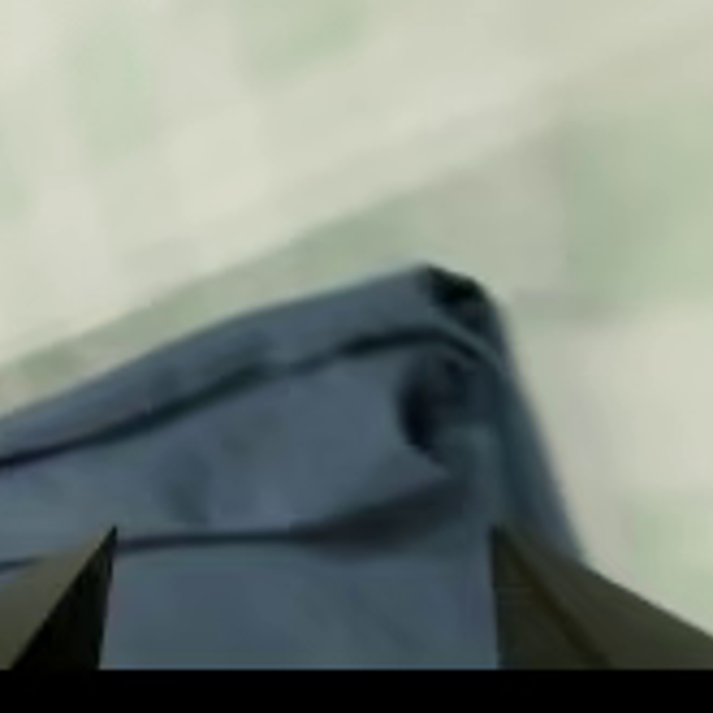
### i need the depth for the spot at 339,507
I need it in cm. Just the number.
26.5

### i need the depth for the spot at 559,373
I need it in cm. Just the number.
22.2

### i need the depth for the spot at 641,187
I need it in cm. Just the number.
19.7

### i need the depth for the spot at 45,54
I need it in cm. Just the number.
30.7

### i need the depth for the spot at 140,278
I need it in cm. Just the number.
30.5

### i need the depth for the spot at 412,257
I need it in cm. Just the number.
23.7

